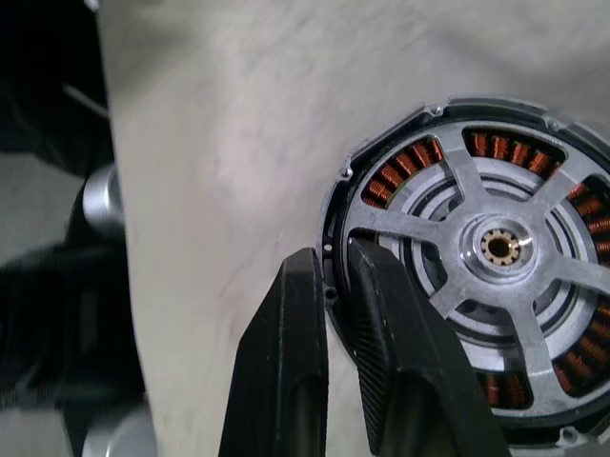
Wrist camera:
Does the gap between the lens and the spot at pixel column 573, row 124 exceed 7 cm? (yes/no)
Yes.
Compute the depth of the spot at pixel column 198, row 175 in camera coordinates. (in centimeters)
17.7 cm.
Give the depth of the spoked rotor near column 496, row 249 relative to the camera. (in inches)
3.7 in.
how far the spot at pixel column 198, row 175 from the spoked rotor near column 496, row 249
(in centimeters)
13.3 cm.
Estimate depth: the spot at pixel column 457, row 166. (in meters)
0.101 m.
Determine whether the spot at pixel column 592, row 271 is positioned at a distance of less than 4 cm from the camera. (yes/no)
No.
